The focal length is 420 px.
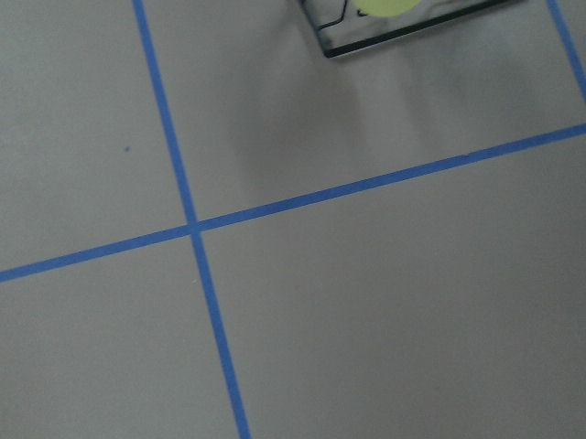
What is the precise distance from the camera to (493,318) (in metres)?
0.390

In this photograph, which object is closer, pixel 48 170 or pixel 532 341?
pixel 532 341

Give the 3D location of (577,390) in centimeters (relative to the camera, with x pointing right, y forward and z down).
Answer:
(25.6, 38.1, 15.2)

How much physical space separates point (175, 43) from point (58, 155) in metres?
0.162

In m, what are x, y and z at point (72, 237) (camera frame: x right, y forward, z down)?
(-0.212, 0.409, 0.015)

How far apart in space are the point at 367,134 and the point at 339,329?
188 millimetres

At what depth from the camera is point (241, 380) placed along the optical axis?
390mm

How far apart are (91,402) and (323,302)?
0.234 m

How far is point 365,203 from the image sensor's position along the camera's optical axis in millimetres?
406

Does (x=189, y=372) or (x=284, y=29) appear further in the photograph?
(x=284, y=29)

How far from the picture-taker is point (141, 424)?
0.387m

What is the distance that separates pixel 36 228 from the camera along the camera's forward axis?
0.411m

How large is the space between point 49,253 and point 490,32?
48.4cm

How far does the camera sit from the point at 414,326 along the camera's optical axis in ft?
1.283

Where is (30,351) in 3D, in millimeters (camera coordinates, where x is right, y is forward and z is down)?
(-246, 397, 123)

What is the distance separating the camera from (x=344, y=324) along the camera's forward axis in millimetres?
393

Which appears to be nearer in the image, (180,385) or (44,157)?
(180,385)

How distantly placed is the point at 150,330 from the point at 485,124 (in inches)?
14.77

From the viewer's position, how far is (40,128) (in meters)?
0.424

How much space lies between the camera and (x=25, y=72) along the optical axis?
0.431 meters

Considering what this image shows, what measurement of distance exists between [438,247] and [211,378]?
0.243m
